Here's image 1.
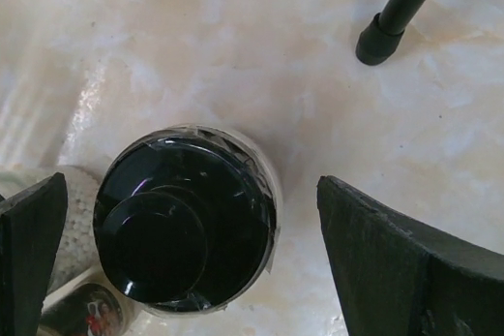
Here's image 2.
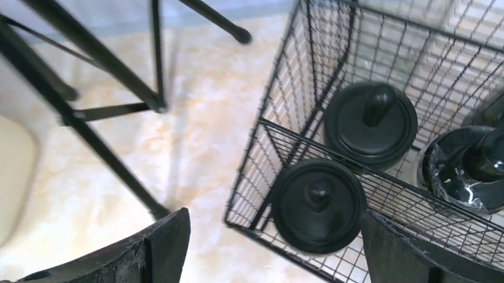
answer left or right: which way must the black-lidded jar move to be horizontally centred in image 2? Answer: left
